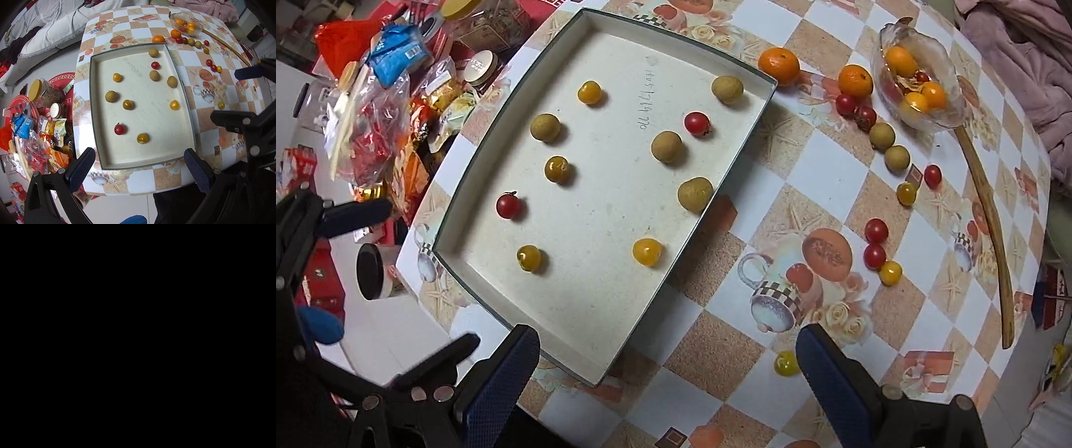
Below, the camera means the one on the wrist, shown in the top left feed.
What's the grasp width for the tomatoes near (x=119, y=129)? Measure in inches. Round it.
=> 1 in.
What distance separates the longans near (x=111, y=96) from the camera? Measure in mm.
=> 226 mm.
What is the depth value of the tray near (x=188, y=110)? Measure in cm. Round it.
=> 21 cm.
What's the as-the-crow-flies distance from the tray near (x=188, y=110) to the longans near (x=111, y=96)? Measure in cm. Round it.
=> 17 cm.
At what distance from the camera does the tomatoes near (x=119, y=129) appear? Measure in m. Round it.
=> 0.22 m.
